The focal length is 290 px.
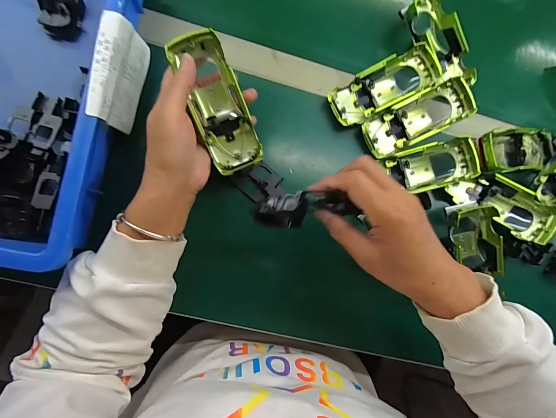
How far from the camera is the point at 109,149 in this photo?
0.327 m

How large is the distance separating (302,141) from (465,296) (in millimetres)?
242

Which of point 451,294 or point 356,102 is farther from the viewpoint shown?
point 356,102

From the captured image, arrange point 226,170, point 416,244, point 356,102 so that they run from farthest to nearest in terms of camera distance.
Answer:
1. point 356,102
2. point 226,170
3. point 416,244

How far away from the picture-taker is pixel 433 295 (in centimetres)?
24.0

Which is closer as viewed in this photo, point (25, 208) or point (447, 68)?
point (25, 208)

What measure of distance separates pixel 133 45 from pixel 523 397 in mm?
473

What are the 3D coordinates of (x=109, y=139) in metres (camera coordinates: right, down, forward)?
(-0.185, -0.076, 0.322)

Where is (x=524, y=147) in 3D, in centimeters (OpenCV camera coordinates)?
(34.4, -8.6, 40.8)

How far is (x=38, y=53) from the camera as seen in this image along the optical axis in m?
0.328

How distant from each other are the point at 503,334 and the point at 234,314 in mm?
274

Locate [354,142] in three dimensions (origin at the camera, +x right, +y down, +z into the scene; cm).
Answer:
(10.0, -8.7, 38.3)

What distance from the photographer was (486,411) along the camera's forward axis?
0.850 ft

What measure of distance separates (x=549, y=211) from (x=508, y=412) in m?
0.252

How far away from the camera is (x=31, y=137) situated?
30.3 centimetres

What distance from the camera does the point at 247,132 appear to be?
0.313 meters

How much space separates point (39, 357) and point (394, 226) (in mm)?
316

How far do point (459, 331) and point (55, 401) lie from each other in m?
0.319

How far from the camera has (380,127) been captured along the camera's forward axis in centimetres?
38.0

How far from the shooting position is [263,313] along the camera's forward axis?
38.2 centimetres

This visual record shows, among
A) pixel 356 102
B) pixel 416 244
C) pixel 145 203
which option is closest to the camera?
pixel 416 244

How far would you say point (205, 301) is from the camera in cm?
35.6

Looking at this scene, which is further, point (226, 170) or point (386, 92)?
point (386, 92)
